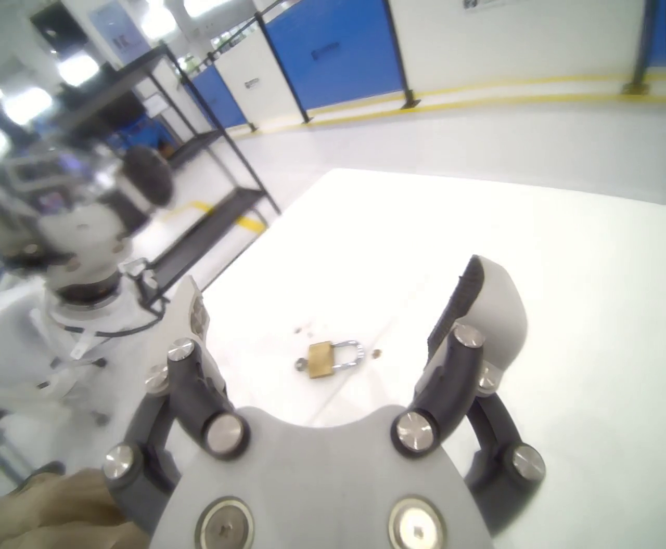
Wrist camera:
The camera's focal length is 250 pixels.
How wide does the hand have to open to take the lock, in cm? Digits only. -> 4.2
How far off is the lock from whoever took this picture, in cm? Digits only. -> 33.4
